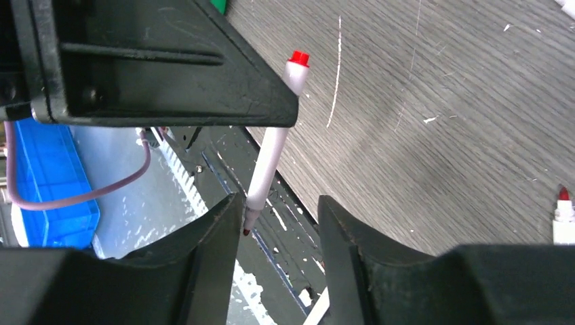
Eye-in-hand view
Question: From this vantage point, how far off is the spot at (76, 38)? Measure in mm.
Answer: The spot at (76, 38) sits about 89 mm away.

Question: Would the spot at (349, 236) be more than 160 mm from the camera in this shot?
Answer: nope

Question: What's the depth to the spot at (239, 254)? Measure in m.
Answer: 0.302 m.

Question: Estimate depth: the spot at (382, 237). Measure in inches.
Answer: That's 3.5 in.

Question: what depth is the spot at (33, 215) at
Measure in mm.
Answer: Close to 630 mm.

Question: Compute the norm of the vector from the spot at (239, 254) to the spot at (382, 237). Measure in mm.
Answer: I get 236 mm.

